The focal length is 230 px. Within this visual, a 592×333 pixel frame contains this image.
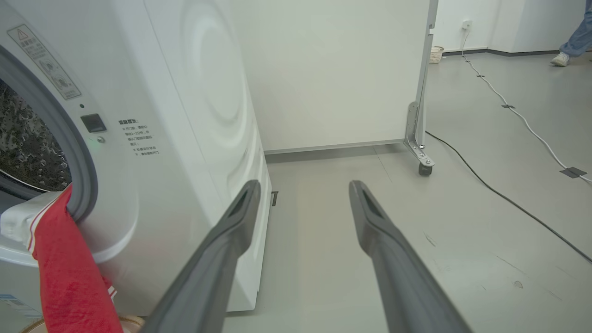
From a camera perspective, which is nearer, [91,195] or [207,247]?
[207,247]

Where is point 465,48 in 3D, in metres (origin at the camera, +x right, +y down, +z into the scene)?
(1.988, -1.586, 2.598)

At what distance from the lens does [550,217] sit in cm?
62.8

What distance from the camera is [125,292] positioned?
457mm

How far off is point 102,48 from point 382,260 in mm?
299

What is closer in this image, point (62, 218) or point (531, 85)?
point (62, 218)

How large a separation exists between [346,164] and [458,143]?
1.774 feet

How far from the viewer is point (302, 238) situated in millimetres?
710

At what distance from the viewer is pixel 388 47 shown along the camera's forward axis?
2.473ft

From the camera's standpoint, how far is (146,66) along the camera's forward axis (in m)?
0.234

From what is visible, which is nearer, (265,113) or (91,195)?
(91,195)

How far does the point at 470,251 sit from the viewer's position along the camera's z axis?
1.926 ft

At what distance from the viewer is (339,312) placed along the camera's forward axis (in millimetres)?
515

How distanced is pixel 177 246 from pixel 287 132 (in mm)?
653

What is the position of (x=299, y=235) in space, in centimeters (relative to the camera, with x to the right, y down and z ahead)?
(1.1, 16.3, 72.1)

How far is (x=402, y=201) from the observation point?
77.8cm

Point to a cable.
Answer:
[511,201]

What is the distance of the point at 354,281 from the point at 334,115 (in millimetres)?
601

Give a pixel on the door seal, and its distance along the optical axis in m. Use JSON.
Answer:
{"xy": [85, 185], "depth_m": 0.322}
